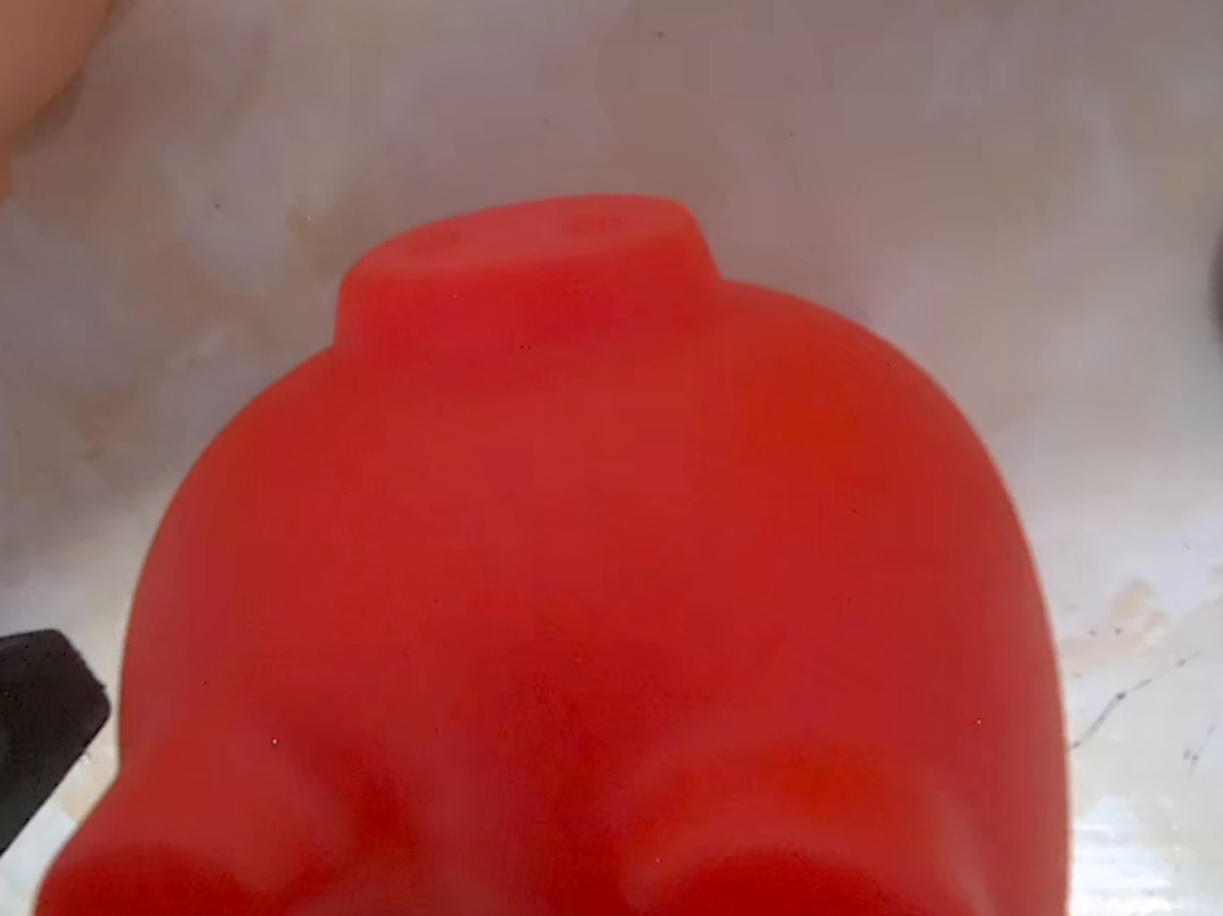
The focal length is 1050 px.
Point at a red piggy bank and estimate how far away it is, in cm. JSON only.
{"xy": [589, 689], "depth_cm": 8.0}
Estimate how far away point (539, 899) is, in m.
0.080
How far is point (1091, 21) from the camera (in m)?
0.154
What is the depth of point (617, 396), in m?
0.090
